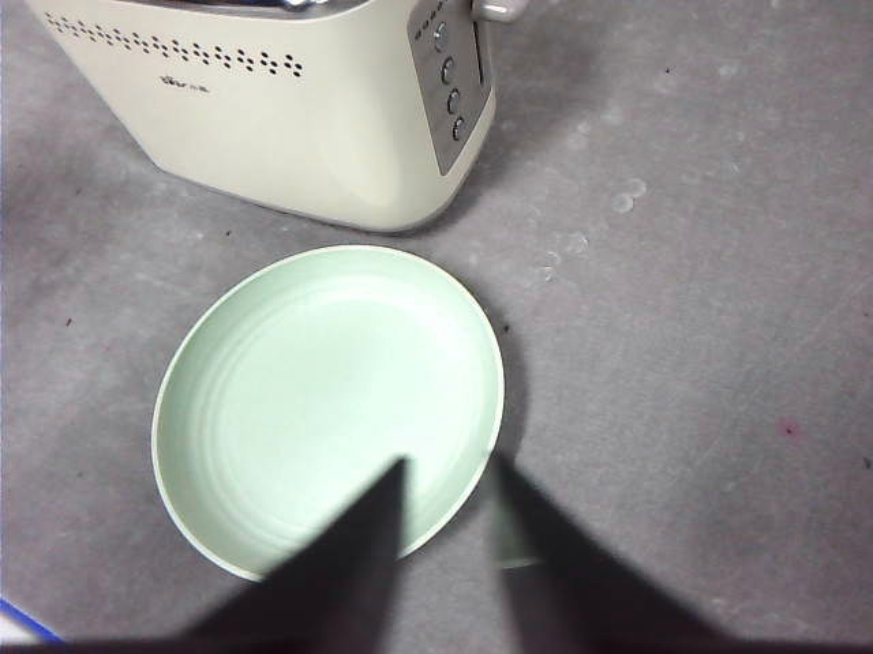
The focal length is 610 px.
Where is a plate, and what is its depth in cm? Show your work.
Pixel: (349, 357)
Edges: (151, 436), (503, 378)
Apparent size = √((503 − 151)² + (436 − 378)²) = 357 px
Physical size ≈ 19.8 cm
Distance from the camera = focal length × physical size / apparent size = 610 × 19.8 / 357 = 33.8 cm
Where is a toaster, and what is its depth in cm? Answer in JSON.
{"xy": [344, 112], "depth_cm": 31.3}
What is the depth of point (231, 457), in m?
0.35
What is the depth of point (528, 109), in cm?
45.8
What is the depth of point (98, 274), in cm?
44.2
